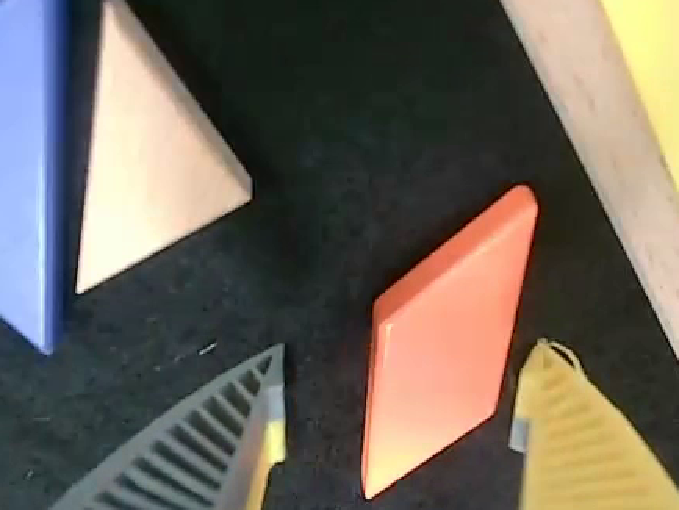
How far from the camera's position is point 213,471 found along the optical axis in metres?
0.094

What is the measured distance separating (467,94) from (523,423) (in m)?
0.050

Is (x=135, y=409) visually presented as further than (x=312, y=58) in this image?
Yes

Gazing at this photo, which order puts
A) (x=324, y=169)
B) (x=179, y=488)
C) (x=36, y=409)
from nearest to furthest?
(x=179, y=488)
(x=324, y=169)
(x=36, y=409)

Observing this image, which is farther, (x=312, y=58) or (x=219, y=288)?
(x=219, y=288)

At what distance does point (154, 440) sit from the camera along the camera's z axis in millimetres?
99

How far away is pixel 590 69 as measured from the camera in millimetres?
103

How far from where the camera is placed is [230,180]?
10.4cm

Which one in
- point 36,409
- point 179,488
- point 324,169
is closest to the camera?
point 179,488

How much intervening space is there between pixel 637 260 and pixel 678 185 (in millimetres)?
16

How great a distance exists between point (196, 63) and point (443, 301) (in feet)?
0.180

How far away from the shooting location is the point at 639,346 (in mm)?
142

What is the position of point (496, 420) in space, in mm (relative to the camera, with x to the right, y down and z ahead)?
(33, 35, 149)

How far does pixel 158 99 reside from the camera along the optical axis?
9.7cm

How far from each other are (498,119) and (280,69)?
0.035 meters

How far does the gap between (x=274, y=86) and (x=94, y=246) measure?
0.037 m

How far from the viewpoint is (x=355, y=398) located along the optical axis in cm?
14.2

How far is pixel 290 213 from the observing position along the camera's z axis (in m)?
0.117

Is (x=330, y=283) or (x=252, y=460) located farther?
(x=330, y=283)

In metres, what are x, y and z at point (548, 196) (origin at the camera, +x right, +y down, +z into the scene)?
(0.035, -0.010, 0.120)

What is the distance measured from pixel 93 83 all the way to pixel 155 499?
0.187ft

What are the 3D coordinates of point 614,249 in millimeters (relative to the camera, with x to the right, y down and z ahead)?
(49, -1, 128)

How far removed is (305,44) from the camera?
102 millimetres
